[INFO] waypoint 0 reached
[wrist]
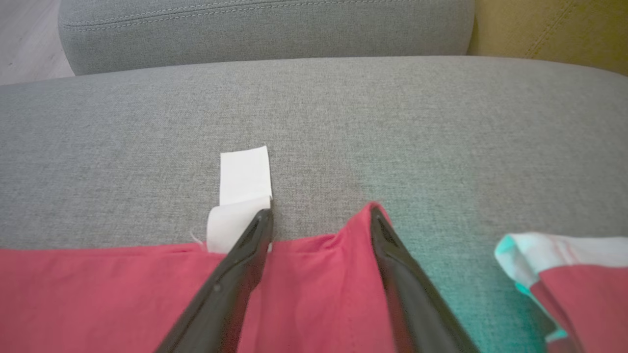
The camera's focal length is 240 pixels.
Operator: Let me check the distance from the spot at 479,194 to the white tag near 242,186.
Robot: 4.5 in
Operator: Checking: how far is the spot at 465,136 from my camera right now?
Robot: 5.2 in
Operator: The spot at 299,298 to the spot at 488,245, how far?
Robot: 3.4 in
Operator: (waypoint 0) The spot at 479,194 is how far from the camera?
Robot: 4.5 in
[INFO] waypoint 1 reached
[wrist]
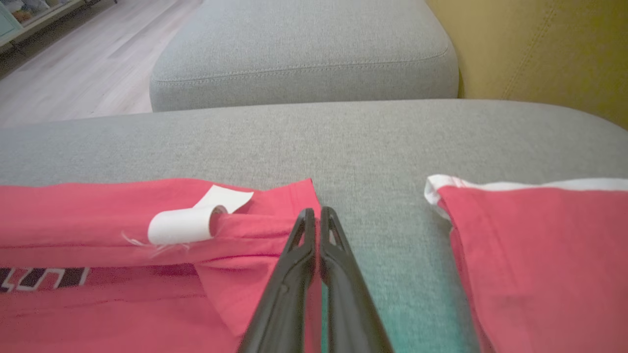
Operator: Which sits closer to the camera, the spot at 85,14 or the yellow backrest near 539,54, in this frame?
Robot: the yellow backrest near 539,54
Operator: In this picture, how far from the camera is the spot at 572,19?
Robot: 9.6 in
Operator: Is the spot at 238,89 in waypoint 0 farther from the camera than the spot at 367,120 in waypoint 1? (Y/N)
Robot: N
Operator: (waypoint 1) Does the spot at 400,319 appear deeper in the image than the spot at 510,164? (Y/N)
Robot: N
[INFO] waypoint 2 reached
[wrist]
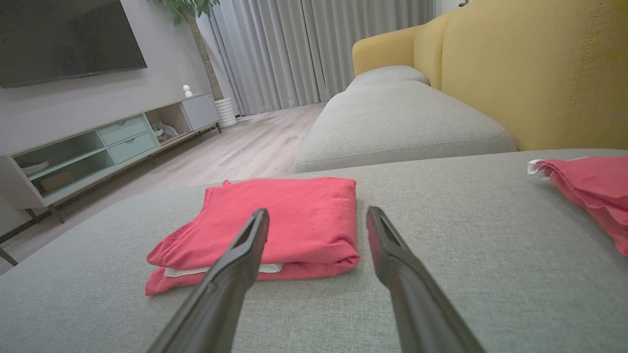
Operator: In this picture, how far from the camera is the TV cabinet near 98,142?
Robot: 69.0 in
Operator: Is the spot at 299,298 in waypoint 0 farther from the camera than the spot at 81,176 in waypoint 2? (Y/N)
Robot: N
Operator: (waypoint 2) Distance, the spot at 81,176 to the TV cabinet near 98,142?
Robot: 10.6 in
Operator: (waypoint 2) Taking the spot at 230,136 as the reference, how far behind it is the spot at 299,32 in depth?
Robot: 18.7 in
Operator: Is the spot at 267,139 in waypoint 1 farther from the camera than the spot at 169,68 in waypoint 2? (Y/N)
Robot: N
